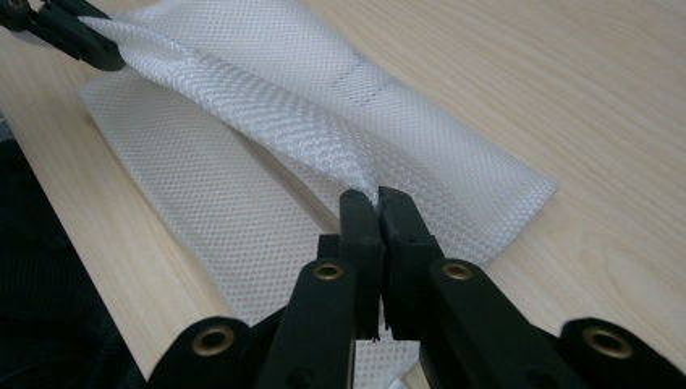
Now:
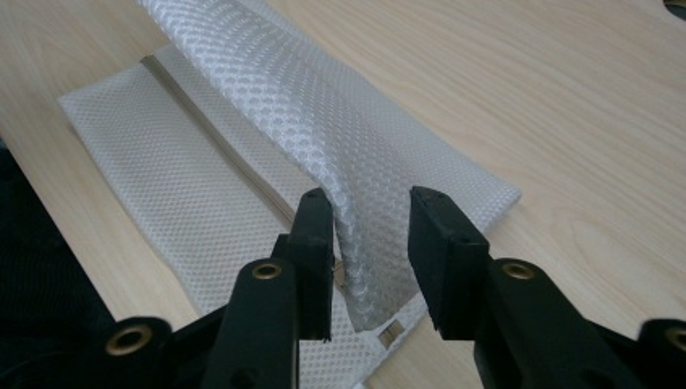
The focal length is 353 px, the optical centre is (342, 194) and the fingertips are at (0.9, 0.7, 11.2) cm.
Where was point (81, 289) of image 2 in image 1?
[86, 291]
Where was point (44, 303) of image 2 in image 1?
[47, 305]
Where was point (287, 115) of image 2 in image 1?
[303, 134]
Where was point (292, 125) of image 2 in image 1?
[309, 141]
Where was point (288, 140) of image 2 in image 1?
[309, 154]
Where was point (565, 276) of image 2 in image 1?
[595, 308]
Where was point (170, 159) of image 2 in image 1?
[193, 151]
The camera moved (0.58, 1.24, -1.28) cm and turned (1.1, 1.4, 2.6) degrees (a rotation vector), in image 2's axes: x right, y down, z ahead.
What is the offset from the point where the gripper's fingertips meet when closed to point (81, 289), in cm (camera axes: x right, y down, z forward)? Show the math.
Same point in image 1: (86, 291)
Lens distortion: small
Without the rotation = (86, 291) rotated by (-1.1, -1.4, -2.6) degrees = (76, 312)
Shift in y = 312 - 289 = 23 px
Pixels from centre = 312 - 194 = 118 px
Depth = (focal length · move down - pixels from centre · move ahead) / shift = (353 · 1.24 - 118 · (-1.28)) / 23 = (437.72 - (-151.04)) / 23 = 588.76 / 23 = 25.6 cm
Right of the camera ≈ -19.1 cm
Down from the camera ≈ 7.0 cm
Offset = (right, down, depth) - fingertips = (-19.1, 7.0, 25.6) - (0.9, 0.7, 11.2) = (-20.0, 6.3, 14.4) cm
If I closed now, would that point be between the fingertips? no
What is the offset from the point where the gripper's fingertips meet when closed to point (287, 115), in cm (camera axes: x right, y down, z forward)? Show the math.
Same point in image 1: (303, 134)
Lens distortion: small
Without the rotation = (303, 134) rotated by (-1.1, -1.4, -2.6) degrees = (292, 143)
Shift in y = 143 - 115 = 28 px
Pixels from centre = 143 - 194 = -51 px
Depth = (focal length · move down - pixels from centre · move ahead) / shift = (353 · 1.24 - (-51) · (-1.28)) / 28 = (437.72 - 65.28) / 28 = 372.44 / 28 = 13.3 cm
Right of the camera = (x - centre x) · depth / focal length = (287 - 342) · 13.3 / 353 = -2.1 cm
Down from the camera = (y - centre y) · depth / focal length = (115 - 194) · 13.3 / 353 = -3.0 cm
Offset = (right, down, depth) - fingertips = (-2.1, -3.0, 13.3) - (0.9, 0.7, 11.2) = (-3.0, -3.7, 2.1) cm
If I closed now, would that point be between the fingertips? no
